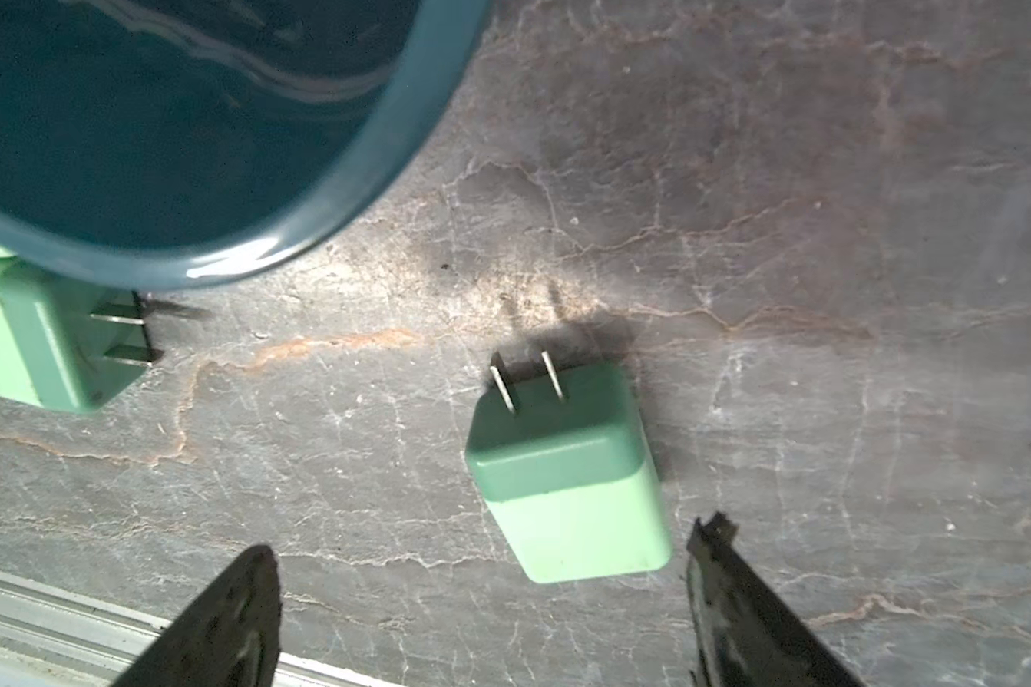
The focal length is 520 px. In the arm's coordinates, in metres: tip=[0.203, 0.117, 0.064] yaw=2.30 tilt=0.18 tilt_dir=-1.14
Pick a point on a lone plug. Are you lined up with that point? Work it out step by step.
Lone plug: pixel (571, 480)
Going straight down, the gripper lands at: (503, 471)
Offset right in the picture ~ 0.016 m
Offset up in the picture ~ -0.001 m
Picture right, in the arm's axes = (cos(yaw), sin(yaw)) = (cos(2.30), sin(2.30)) = (-0.666, 0.746)
Picture up, in the arm's axes = (-sin(yaw), cos(yaw)) = (-0.746, -0.666)
Move = offset right * picture right + offset up * picture up = 0.016 * (-0.666, 0.746) + (-0.001) * (-0.746, -0.666) = (-0.010, 0.013) m
Target = tip + move = (0.203, 0.117) + (-0.010, 0.013) = (0.193, 0.130) m
Distance to move = sqrt((-0.010)**2 + 0.013**2) = 0.016 m
Lined up (within 0.02 m)? 0.016 < 0.02, so yes
